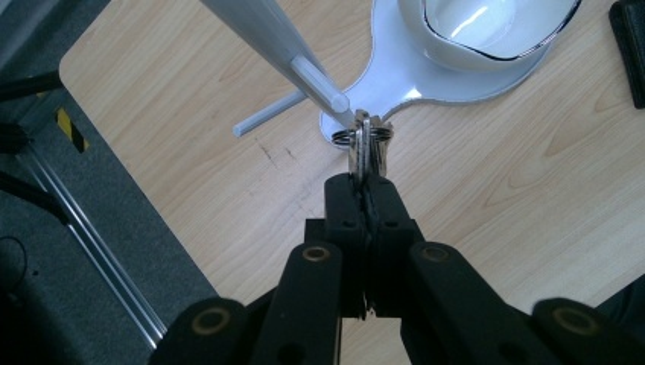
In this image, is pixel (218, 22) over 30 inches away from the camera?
No.

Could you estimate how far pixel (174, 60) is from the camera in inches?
15.3

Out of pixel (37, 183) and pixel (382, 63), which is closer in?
pixel (382, 63)

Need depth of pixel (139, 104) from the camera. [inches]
15.7

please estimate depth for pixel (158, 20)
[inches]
15.5

